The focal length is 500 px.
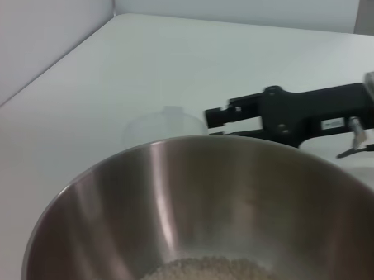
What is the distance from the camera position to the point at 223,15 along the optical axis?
2.720 ft

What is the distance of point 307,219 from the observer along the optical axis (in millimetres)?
378

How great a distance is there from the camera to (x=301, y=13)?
79.4cm

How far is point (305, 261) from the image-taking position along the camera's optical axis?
0.378 metres

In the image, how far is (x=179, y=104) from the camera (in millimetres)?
607

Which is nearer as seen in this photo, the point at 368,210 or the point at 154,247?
the point at 368,210

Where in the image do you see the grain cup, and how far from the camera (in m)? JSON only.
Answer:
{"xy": [163, 126], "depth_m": 0.564}

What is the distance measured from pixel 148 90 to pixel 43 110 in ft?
0.432

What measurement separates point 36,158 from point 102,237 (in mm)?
185

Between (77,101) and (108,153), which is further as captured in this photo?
(77,101)

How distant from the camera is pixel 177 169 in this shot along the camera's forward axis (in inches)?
15.66

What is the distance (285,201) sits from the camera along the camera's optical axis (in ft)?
1.274

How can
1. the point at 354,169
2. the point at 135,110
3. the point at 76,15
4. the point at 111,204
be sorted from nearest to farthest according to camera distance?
the point at 111,204 → the point at 354,169 → the point at 135,110 → the point at 76,15

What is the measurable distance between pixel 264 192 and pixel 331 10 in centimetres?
48.0

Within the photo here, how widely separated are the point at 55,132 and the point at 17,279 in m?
0.204

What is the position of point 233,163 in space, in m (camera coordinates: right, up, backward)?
(0.037, -0.018, -0.399)

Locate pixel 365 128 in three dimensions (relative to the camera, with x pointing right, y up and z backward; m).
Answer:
(0.153, 0.010, -0.444)

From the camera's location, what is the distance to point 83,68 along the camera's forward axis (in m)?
0.691
